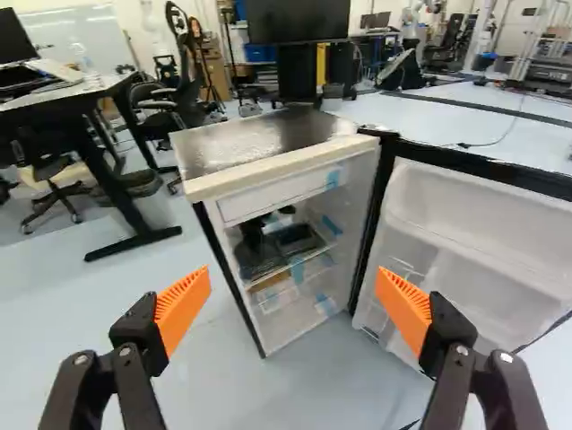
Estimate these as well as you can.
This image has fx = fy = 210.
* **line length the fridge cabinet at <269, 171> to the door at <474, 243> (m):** 0.45
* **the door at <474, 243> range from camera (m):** 0.43
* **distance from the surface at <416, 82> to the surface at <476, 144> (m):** 3.17
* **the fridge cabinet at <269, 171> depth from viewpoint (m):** 0.42
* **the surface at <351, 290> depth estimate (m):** 0.86
